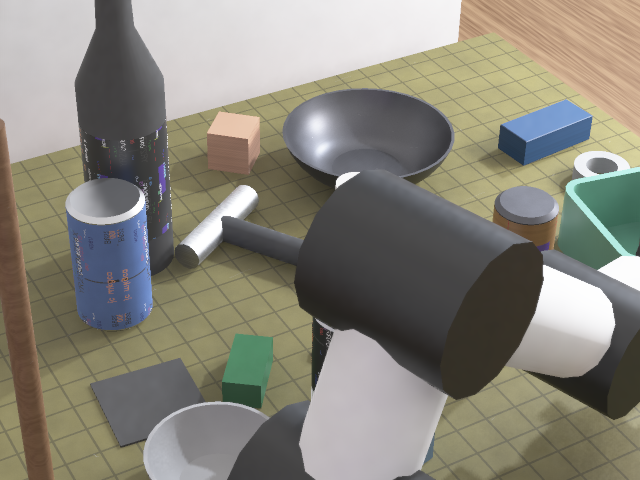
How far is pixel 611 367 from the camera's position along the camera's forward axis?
976 mm

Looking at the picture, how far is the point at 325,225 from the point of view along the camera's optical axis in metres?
0.742

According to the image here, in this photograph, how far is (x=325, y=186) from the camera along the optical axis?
1391 mm

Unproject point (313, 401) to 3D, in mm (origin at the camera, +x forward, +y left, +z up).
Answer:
(773, 4, -90)

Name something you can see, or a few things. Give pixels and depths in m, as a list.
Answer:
- tile (145, 398): 1.136 m
- block (248, 370): 1.132 m

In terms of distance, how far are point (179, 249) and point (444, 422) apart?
307mm

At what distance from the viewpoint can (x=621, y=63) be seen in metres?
2.827

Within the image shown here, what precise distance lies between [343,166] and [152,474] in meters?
0.486

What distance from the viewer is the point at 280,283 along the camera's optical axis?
126.4 centimetres

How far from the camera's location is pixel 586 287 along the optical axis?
0.960 m

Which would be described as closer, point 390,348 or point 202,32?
point 390,348

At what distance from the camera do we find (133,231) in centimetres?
115.1

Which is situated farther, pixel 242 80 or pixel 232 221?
pixel 242 80

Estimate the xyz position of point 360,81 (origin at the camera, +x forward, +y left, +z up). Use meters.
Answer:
(1.560, -0.046, 0.178)

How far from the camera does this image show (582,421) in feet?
3.694

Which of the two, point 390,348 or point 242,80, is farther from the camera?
point 242,80

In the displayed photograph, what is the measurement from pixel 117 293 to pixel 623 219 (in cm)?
49.6

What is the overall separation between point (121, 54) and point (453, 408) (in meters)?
0.400
